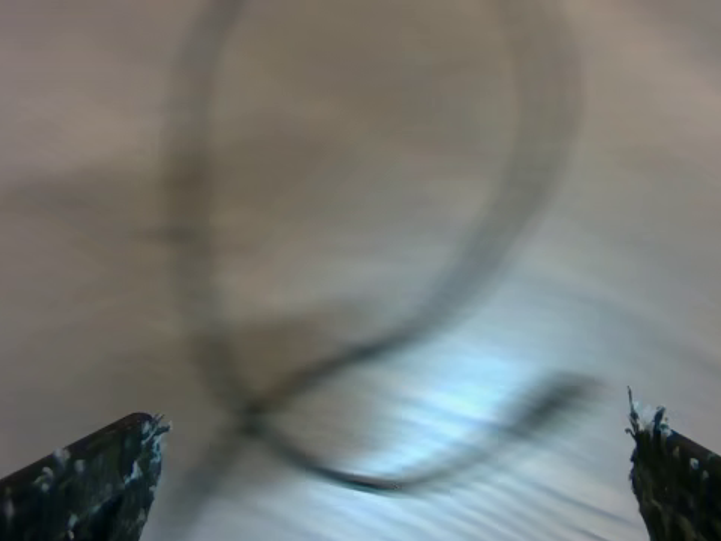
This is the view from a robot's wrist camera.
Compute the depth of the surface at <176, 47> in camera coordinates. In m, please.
around 0.236 m
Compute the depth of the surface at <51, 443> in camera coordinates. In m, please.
around 0.209 m
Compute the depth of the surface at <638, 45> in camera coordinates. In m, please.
around 0.262 m
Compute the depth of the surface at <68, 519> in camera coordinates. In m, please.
around 0.075 m
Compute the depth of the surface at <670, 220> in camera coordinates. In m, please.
around 0.250 m
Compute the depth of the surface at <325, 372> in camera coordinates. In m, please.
around 0.222 m
